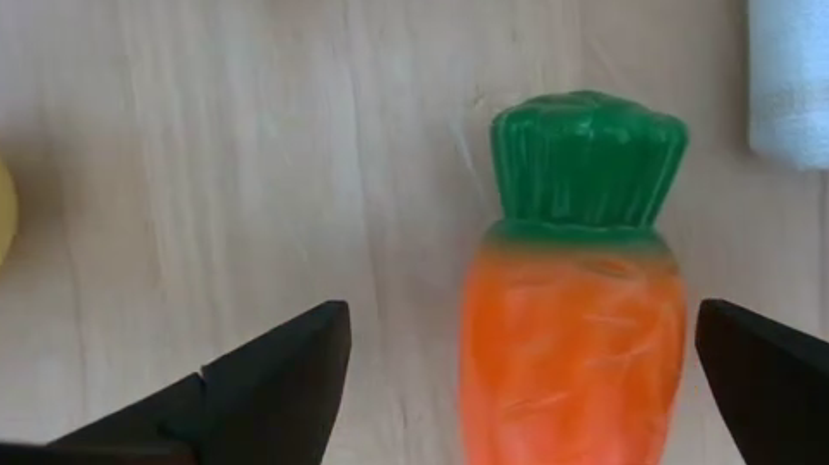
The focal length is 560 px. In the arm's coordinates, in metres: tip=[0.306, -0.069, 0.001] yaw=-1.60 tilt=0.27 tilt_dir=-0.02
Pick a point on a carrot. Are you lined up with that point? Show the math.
Carrot: at (574, 322)
Where the gripper would land: (529, 330)
Gap right in the picture ≈ 0.004 m
Gap up in the picture ≈ 0.007 m
Picture right, in the arm's axes = (cos(yaw), sin(yaw)) = (cos(-1.60), sin(-1.60)) = (-0.029, -1.000)
Picture up, in the arm's axes = (-sin(yaw), cos(yaw)) = (1.000, -0.029)
Move = gap right × picture right + gap up × picture up = 0.004 × (-0.029, -1.000) + 0.007 × (1.000, -0.029) = (0.007, -0.004) m
Goal = tip + move = (0.306, -0.069) + (0.007, -0.004) = (0.313, -0.073) m
Length of the move = √(0.007² + (-0.004)²) = 0.008 m
Lined up (within 0.02 m)? 0.008 < 0.02, so yes
